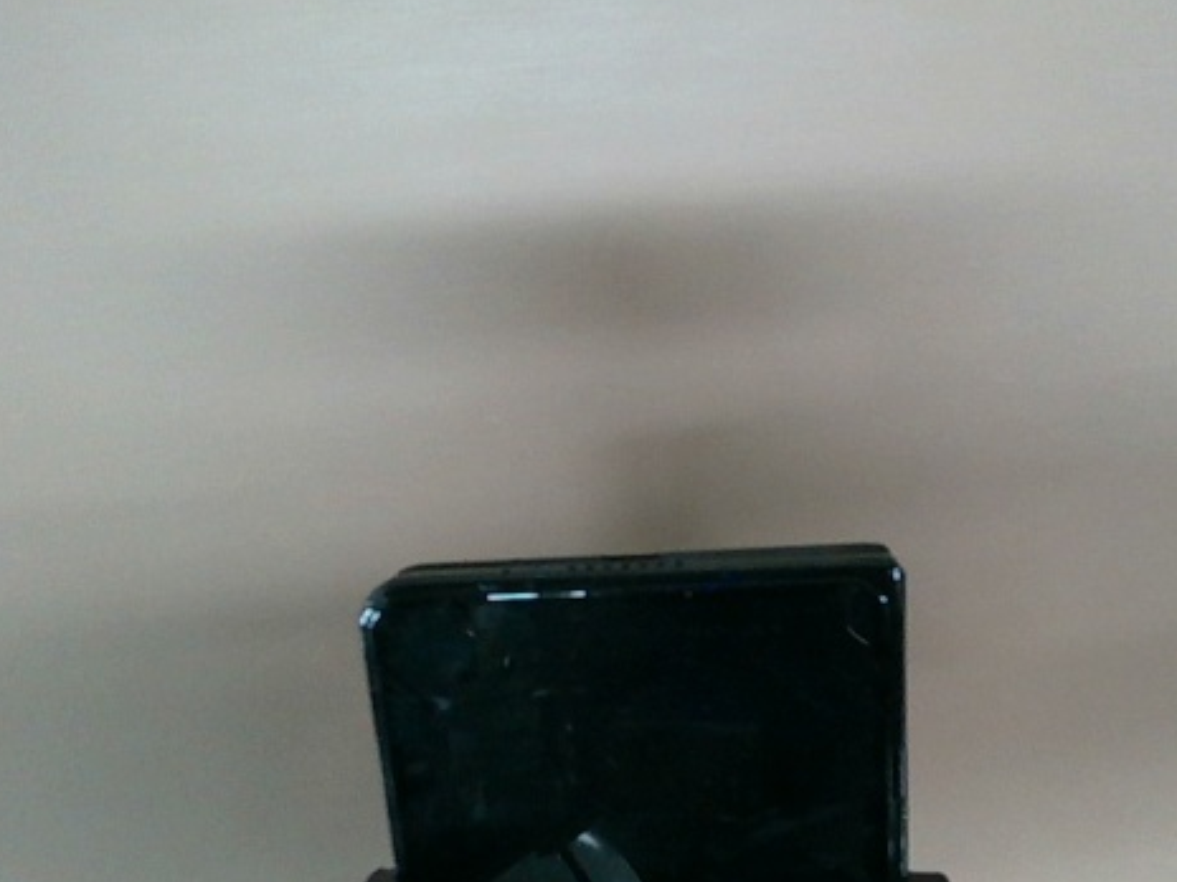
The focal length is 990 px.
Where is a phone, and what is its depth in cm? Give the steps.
Position in the image: (643, 754)
Edge pixels: (398, 847), (905, 839)
Apparent size = sqrt((905 - 398)^2 + (847 - 839)^2) = 507 px
Real size ≈ 7.0 cm
Distance = focal length * real size / apparent size = 990 * 7.0 / 507 = 13.7 cm
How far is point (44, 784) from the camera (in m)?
0.280
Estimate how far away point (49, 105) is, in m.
0.216
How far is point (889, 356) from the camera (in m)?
0.261
